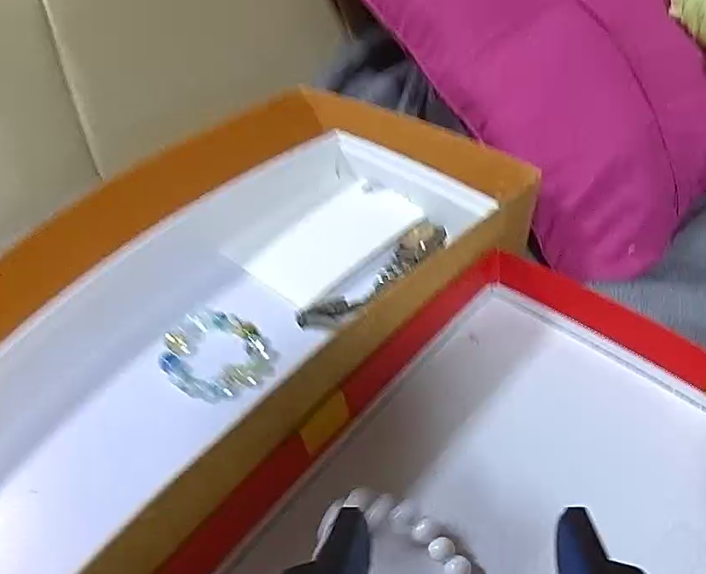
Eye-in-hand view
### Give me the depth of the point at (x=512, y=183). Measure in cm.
27.8 cm or so.

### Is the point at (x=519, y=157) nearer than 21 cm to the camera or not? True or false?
false

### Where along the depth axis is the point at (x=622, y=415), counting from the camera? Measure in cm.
The point at (x=622, y=415) sits about 20.6 cm away.

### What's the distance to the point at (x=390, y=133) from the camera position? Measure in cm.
I'd say 32.8 cm.

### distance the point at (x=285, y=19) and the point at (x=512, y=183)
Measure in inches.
Approximately 9.9 in.

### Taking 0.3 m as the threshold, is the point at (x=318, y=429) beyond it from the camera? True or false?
false

